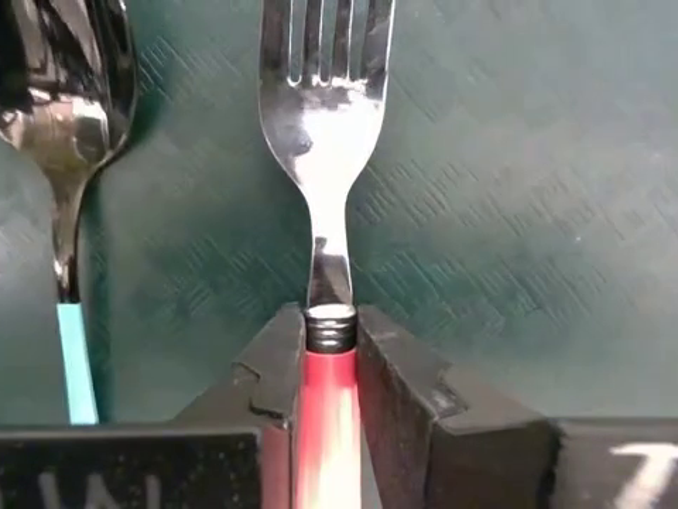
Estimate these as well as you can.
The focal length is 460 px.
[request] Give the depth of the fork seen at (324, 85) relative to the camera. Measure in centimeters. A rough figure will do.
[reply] 10 centimeters
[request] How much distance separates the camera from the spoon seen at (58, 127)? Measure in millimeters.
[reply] 98 millimeters
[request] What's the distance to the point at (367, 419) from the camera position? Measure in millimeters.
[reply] 92 millimeters
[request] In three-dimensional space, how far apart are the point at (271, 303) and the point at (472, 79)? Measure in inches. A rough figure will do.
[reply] 3 inches
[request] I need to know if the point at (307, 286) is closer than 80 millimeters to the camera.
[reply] No
